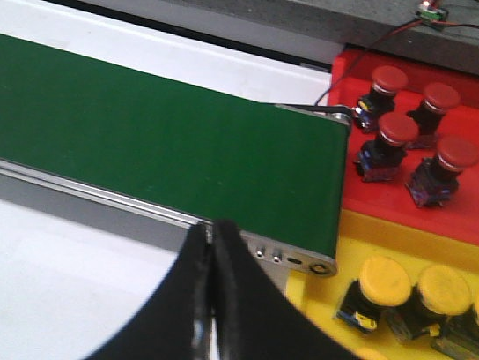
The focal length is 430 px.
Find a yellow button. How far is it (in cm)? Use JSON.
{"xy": [385, 285], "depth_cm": 31.6}
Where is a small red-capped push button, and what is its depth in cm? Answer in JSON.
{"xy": [397, 128], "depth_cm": 42.1}
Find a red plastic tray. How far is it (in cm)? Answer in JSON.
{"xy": [466, 218], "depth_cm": 44.9}
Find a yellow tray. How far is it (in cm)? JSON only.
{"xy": [365, 236], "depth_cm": 41.9}
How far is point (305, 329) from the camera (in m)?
0.067
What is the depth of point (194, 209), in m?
0.353
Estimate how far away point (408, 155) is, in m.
0.499
